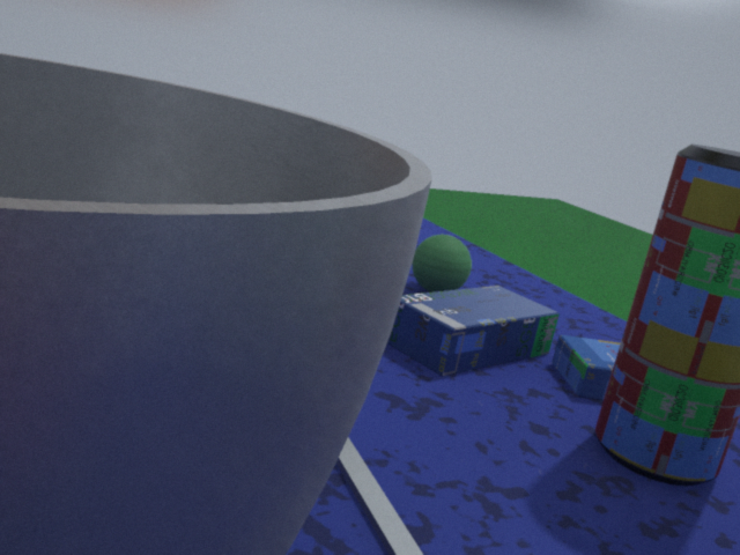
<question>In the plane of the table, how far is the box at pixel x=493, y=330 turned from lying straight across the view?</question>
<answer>41°</answer>
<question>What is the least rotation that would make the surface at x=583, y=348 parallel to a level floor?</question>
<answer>1°</answer>
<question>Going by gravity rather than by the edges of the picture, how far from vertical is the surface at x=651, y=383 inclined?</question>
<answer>0°</answer>
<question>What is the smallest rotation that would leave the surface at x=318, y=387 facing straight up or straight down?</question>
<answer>85°</answer>
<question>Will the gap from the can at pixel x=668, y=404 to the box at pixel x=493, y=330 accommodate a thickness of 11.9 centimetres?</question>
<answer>No</answer>
